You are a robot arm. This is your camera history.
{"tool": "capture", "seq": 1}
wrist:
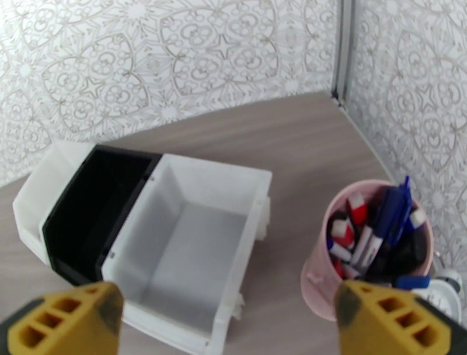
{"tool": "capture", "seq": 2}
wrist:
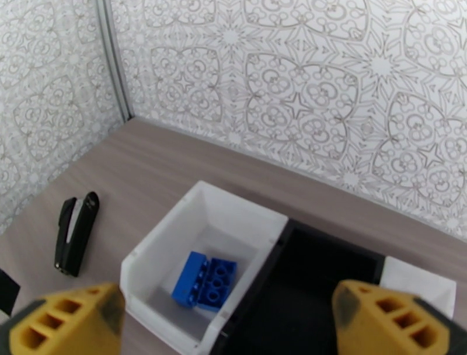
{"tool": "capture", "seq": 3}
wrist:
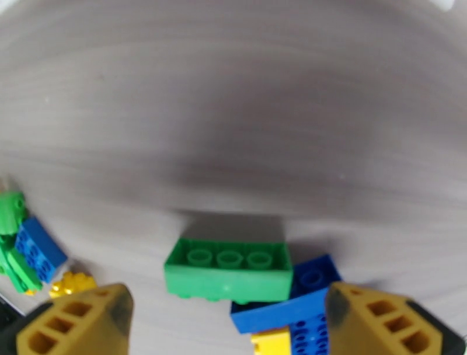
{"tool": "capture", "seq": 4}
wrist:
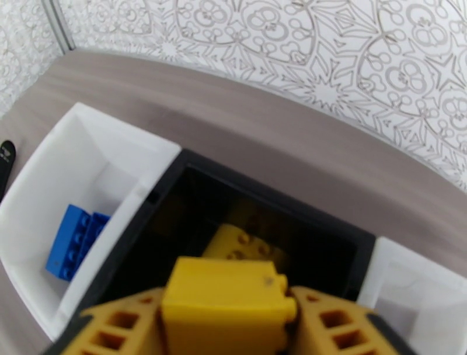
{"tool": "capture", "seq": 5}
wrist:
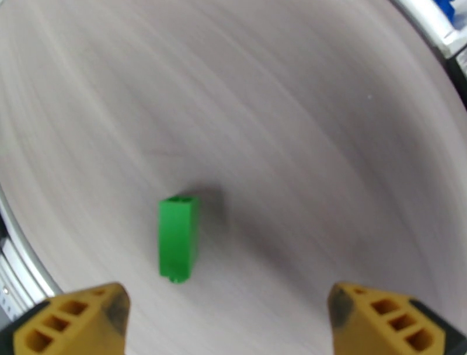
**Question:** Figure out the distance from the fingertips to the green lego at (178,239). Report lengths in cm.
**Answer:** 4.0 centimeters

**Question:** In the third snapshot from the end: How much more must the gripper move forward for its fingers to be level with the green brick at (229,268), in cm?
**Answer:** 2.1 centimeters

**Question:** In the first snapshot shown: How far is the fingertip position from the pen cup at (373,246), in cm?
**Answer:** 12.7 centimeters

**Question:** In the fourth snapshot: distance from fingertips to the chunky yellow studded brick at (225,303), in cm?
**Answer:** 2.3 centimeters

